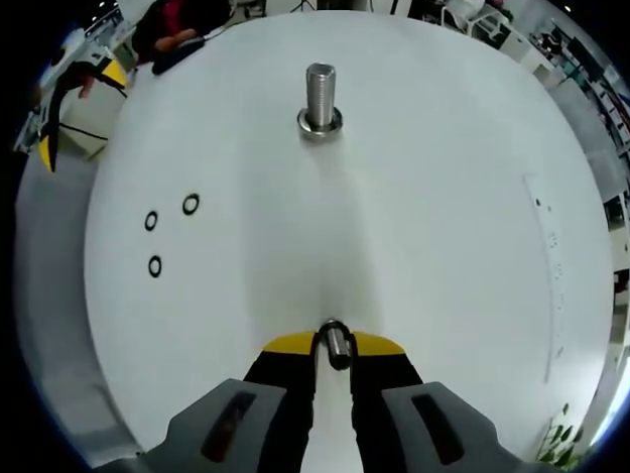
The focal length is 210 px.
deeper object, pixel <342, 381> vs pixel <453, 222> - Pixel <453, 222>.
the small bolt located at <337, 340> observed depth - 4.7 inches.
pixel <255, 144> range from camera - 6.6 inches.
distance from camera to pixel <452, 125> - 6.8 inches.
